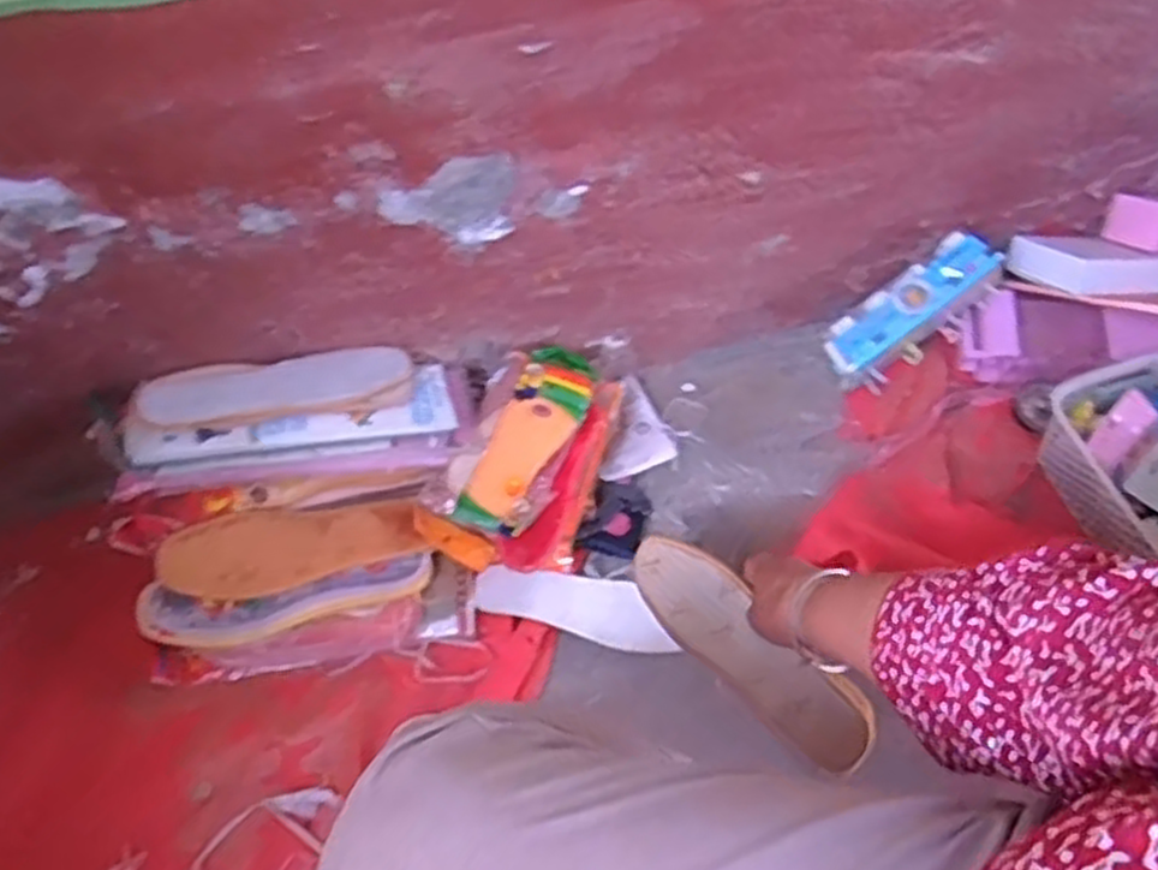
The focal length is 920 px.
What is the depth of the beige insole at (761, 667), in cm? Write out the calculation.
Endpoints: (639, 546), (866, 757)
Physical size ≈ 23.5 cm
Size in pixels = √((866 − 639)² + (757 − 546)²) = 310 px
Depth = focal length × physical size / size in pixels = 920 × 23.5 / 310 = 69.7 cm
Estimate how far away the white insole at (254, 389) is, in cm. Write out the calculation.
Endpoints: (130, 407), (413, 373)
Physical size ≈ 26.0 cm
Size in pixels = √((413 − 130)² + (407 − 373)²) = 285 px
Depth = focal length × physical size / size in pixels = 920 × 26.0 / 285 = 83.9 cm
